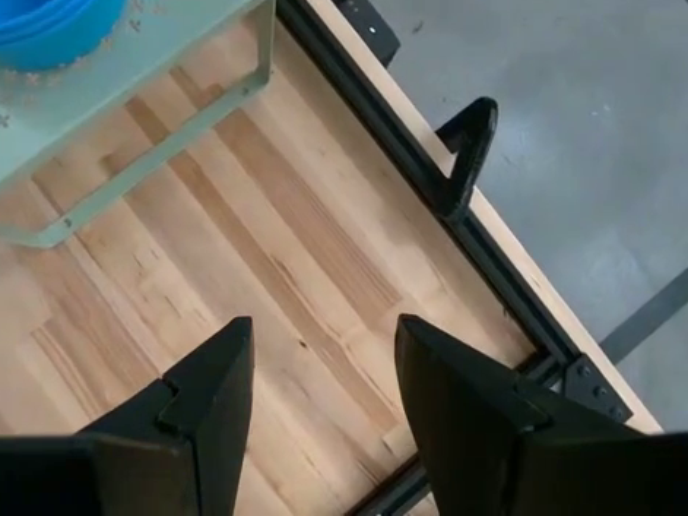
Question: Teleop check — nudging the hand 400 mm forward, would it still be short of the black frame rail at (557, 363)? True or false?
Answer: False.

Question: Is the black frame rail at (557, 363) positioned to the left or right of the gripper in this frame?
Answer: Right.

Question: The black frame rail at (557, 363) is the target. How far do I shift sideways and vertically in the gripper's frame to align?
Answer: 202 mm to the right, 152 mm down.

